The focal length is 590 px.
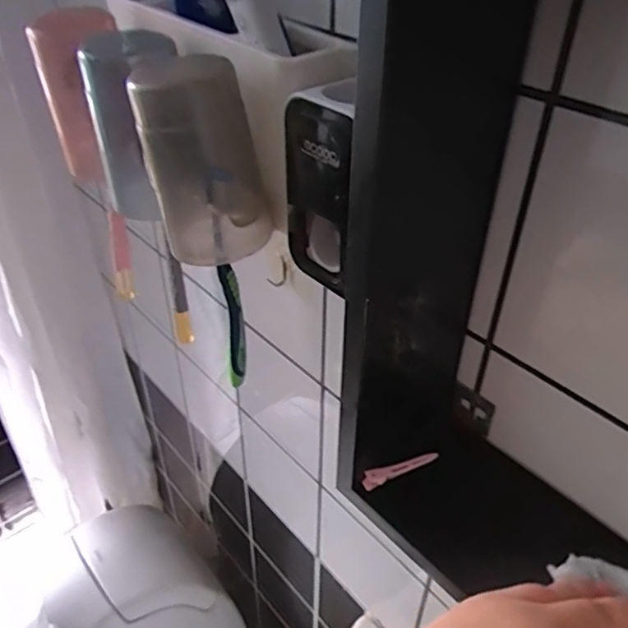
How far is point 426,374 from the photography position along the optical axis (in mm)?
355

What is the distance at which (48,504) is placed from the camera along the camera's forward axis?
43.85 inches

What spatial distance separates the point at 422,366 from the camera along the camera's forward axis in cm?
34.6

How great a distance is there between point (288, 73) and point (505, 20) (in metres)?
0.121

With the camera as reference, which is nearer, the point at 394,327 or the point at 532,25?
the point at 532,25

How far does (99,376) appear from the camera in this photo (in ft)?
3.440

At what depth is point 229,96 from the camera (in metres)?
0.320

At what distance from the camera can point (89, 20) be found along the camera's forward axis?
393mm

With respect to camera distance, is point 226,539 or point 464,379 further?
point 226,539

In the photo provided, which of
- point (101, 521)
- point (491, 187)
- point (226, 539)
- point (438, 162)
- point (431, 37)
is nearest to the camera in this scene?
point (431, 37)

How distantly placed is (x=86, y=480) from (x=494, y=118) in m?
1.180

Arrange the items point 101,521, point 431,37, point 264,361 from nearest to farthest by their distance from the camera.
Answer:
point 431,37, point 101,521, point 264,361

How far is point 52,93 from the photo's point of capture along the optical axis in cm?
41.6

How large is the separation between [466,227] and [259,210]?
13.3 cm

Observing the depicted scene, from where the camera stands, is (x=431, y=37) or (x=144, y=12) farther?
(x=144, y=12)

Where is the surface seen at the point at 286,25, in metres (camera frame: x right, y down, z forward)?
(-0.016, -0.164, 0.334)

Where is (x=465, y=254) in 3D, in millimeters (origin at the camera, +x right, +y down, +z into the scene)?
(81, -32, 314)

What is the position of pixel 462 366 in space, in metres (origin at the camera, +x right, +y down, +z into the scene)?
(0.099, 0.035, 0.393)

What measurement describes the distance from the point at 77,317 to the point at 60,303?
0.035 metres

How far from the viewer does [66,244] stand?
2.955 ft

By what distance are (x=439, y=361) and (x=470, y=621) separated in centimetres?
14.1

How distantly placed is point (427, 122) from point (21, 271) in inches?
33.33

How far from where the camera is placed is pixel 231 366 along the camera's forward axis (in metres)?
0.452
